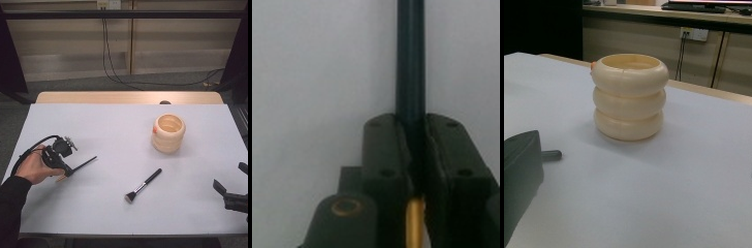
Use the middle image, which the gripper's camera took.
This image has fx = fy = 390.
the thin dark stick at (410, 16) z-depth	97mm
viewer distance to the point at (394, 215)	76mm
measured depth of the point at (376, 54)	112mm
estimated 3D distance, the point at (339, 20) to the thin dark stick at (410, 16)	24mm
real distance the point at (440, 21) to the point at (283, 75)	48mm
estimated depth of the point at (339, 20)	111mm
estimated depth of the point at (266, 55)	109mm
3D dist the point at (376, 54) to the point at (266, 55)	31mm
